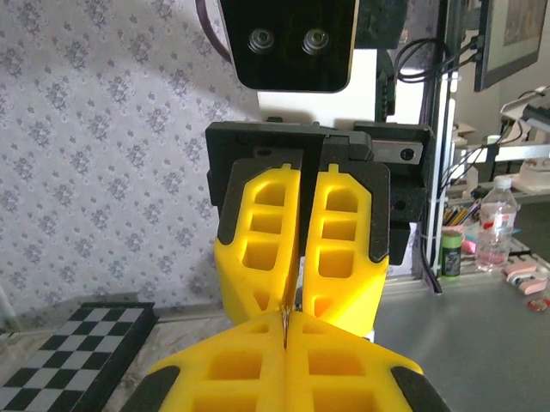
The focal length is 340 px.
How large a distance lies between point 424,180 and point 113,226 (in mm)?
732

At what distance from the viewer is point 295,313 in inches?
3.44

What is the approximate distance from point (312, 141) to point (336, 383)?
0.098 meters

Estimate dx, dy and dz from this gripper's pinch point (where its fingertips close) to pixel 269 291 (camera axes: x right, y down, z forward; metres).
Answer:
(-0.004, -0.010, 0.005)

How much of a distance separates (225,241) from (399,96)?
632 millimetres

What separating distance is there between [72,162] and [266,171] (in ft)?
2.286

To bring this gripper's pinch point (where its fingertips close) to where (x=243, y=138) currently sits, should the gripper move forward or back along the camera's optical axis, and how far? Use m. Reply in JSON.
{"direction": "forward", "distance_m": 0.050}

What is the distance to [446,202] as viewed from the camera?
0.712m

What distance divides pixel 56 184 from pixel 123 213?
14.4cm

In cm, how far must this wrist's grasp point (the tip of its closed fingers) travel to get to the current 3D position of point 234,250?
3.0

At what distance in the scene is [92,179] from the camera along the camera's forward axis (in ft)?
2.285

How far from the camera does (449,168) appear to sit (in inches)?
26.59

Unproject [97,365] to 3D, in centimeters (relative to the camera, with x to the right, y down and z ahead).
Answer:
(-32.4, 28.3, 59.5)

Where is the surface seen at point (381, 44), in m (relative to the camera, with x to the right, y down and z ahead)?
(0.034, -0.054, 0.112)

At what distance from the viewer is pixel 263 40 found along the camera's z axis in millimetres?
109

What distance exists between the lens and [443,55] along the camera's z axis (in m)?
0.587

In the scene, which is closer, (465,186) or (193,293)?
(193,293)

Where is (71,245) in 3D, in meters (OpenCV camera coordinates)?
(-0.467, 0.087, 0.753)

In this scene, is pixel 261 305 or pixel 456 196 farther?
pixel 456 196

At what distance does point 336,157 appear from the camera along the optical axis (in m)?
0.127

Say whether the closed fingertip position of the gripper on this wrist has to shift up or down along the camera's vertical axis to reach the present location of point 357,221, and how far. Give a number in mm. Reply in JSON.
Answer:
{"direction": "up", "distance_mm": 30}

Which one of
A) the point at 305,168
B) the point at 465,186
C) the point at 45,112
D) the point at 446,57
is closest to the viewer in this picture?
the point at 305,168

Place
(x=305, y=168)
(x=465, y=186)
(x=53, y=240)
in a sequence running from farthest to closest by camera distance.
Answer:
(x=465, y=186)
(x=53, y=240)
(x=305, y=168)

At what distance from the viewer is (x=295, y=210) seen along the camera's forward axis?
113mm

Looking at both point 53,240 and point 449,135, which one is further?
point 53,240

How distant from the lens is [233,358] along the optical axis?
0.235ft

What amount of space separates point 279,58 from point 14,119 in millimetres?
744
